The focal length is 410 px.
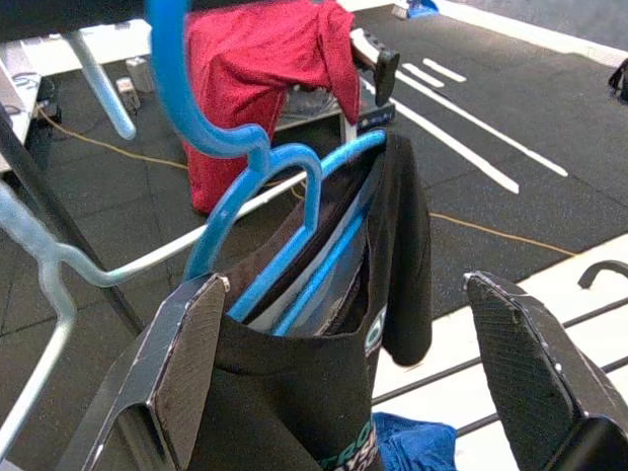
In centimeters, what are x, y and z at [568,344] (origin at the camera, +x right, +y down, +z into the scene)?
(4.7, 2.0, 7.5)

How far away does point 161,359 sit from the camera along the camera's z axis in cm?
7.2

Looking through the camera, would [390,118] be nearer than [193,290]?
No

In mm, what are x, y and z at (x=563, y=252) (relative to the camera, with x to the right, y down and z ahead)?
(664, 46, 1079)

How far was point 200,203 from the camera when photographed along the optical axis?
4.137 ft

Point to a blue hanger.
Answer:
[312,199]

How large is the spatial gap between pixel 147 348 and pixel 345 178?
0.537ft

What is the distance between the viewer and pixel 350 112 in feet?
3.88

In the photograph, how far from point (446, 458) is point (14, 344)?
1016mm

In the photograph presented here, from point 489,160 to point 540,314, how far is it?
145.5 cm

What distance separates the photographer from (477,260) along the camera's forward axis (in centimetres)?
108.5

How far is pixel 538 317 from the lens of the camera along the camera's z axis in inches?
3.21

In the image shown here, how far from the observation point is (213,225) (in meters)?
0.13

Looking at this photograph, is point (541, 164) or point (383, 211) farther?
point (541, 164)

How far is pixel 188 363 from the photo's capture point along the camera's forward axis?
0.08 metres

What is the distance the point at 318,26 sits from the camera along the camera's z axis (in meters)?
1.15

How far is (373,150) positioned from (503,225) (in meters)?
1.08

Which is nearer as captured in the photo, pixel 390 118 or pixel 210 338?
pixel 210 338
